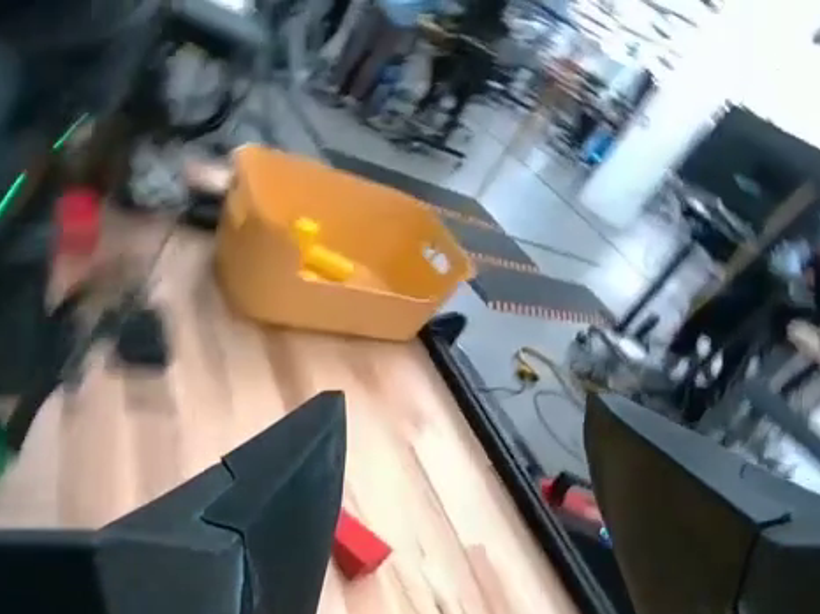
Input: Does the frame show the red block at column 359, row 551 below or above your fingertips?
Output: below
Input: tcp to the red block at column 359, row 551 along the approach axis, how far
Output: around 23.5 centimeters
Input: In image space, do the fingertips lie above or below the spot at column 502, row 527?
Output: above
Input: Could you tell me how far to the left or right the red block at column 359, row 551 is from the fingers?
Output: 4.6 centimeters left
